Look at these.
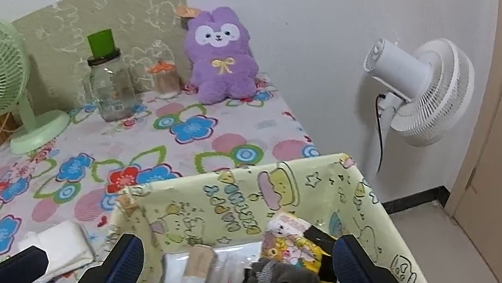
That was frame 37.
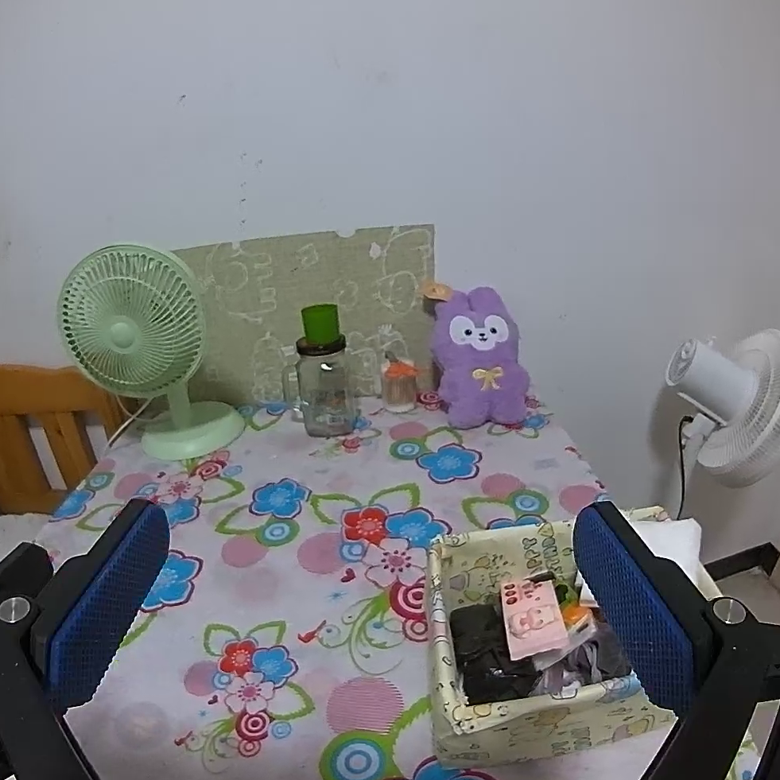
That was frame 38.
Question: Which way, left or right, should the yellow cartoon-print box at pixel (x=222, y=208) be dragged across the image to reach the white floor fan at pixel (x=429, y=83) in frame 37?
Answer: right

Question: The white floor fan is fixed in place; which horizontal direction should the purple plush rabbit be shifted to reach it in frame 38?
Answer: right

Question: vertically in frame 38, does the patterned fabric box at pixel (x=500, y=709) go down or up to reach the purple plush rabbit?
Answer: up

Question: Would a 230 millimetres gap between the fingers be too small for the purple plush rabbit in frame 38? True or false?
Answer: false

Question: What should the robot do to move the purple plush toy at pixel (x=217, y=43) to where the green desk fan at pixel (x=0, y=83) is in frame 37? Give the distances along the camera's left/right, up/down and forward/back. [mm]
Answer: left by 404 millimetres, then down by 87 millimetres, then back by 150 millimetres

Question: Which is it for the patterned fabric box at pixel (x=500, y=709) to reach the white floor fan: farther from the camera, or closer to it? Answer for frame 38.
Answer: farther

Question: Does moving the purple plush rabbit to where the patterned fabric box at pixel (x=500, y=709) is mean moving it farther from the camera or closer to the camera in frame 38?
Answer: closer

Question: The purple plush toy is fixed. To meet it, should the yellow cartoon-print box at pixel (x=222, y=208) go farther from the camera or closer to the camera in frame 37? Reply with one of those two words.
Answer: farther

